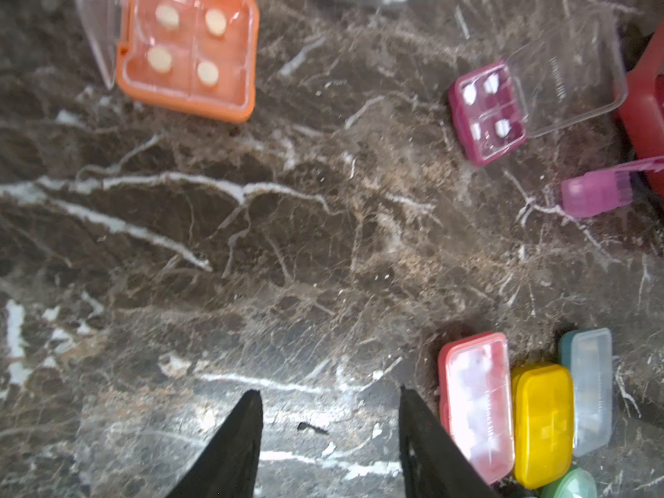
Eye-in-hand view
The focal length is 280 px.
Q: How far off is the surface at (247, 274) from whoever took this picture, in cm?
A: It's about 17.5 cm away.
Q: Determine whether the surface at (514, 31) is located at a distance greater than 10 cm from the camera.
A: yes
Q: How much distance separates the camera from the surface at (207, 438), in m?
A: Roughly 0.167 m from the viewpoint.
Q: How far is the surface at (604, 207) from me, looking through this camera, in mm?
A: It's 291 mm away.
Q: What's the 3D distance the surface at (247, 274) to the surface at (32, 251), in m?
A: About 0.103 m.
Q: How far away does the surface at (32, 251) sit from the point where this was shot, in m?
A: Estimated at 0.136 m.
